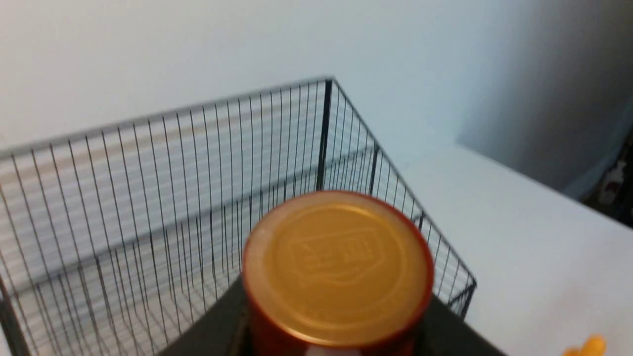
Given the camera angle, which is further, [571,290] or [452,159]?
[452,159]

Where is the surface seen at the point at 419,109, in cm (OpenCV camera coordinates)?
(17.6, -13.0, 78.1)

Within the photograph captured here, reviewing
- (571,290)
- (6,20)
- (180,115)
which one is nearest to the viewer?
(6,20)

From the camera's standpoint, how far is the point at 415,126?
2.611 ft

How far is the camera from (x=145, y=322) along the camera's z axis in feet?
1.768

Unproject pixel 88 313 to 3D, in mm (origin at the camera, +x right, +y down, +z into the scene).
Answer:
(-260, 147, 507)

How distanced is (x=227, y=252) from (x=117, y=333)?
16.9cm

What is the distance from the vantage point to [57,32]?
388mm

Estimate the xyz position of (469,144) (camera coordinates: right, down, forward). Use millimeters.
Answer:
(325, -84, 965)

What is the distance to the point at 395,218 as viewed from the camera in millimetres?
91

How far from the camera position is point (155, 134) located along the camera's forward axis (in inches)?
19.18

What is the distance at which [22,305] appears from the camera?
1.483 ft

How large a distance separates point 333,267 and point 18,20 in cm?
40.7

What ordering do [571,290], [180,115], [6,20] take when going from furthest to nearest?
[571,290] → [180,115] → [6,20]

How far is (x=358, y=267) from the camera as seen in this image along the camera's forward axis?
8.2 cm

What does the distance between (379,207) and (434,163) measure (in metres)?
0.889

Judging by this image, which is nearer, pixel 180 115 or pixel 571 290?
pixel 180 115

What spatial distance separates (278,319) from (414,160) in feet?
2.641

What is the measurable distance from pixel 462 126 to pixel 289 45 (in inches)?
19.43

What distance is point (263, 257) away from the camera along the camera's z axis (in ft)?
0.271

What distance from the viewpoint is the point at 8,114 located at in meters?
0.384

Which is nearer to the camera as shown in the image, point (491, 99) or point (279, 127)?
point (279, 127)

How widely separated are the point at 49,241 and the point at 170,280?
0.165 meters
